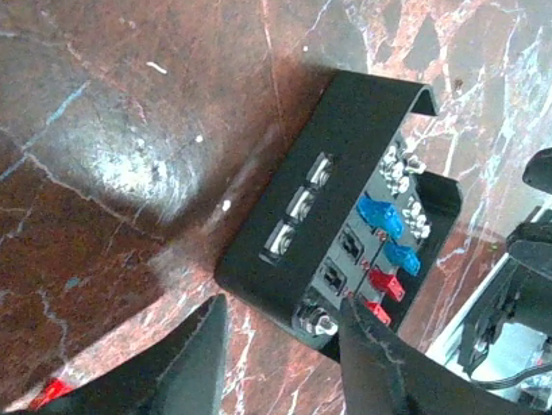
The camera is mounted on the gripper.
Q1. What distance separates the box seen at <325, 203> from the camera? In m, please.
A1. 0.160 m

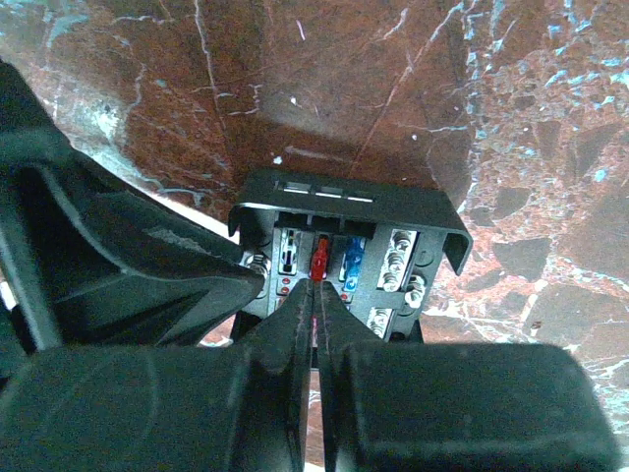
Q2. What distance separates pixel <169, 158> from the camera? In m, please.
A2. 0.159 m

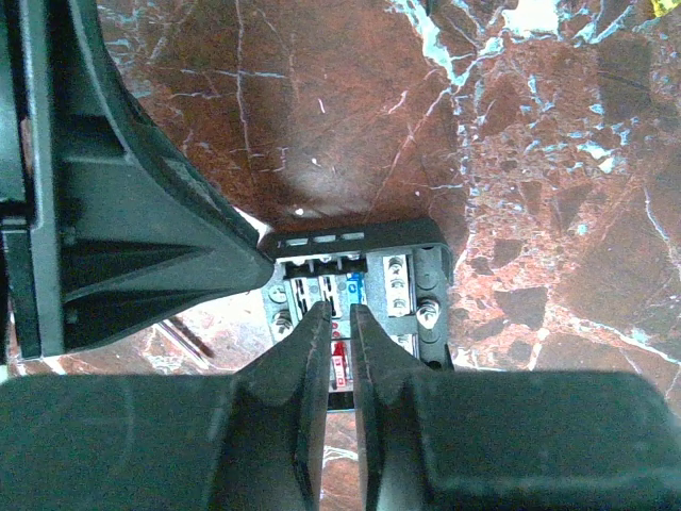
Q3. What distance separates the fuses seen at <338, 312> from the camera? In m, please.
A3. 0.188 m

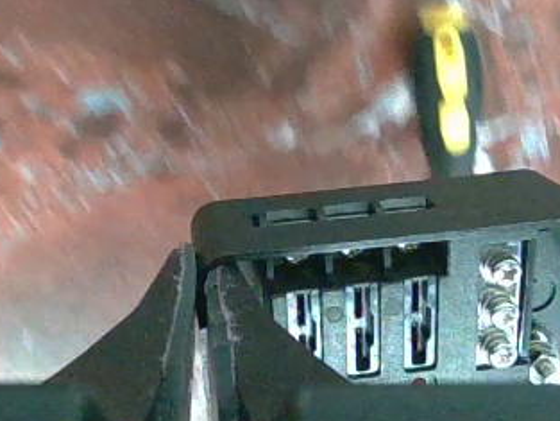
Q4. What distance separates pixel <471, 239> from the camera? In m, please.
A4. 0.145 m

